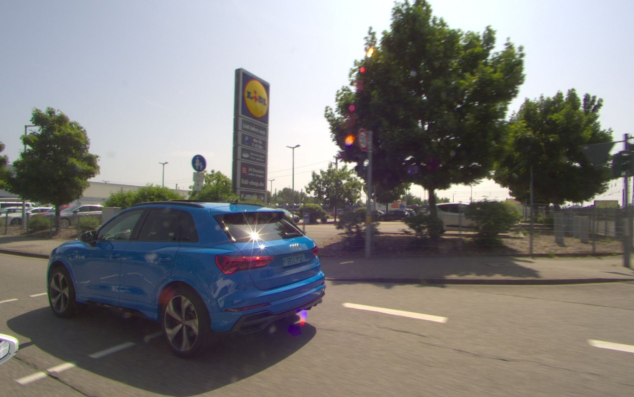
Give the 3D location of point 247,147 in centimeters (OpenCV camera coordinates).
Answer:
(-326, -231, 1621)

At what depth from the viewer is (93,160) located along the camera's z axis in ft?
66.7

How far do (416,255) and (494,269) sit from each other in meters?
2.32

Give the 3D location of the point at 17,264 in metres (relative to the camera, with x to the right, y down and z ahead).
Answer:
(-8.28, 1.75, 9.63)

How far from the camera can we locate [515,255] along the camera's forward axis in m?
10.1

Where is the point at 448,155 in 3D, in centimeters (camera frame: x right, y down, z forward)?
(406, -127, 1055)

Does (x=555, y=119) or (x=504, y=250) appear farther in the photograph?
(x=555, y=119)

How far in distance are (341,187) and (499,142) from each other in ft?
75.1

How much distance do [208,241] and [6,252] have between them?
1344cm

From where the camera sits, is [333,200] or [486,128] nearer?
[486,128]

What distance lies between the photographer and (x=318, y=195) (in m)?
36.2

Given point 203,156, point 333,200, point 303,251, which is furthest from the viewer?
point 333,200

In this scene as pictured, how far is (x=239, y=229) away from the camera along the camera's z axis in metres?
3.47

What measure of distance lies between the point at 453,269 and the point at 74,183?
19.1 m

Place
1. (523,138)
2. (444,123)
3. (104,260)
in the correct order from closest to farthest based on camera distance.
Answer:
(104,260) < (444,123) < (523,138)

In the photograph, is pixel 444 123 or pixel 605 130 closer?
pixel 444 123

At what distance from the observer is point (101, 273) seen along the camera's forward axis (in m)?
4.35

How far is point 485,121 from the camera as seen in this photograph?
10851 millimetres

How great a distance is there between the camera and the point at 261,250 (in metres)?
3.22

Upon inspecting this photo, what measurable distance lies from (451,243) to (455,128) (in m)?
3.87

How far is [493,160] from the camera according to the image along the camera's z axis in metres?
10.2

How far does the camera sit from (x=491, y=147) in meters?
10.2

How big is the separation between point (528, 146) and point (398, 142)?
12.8 metres
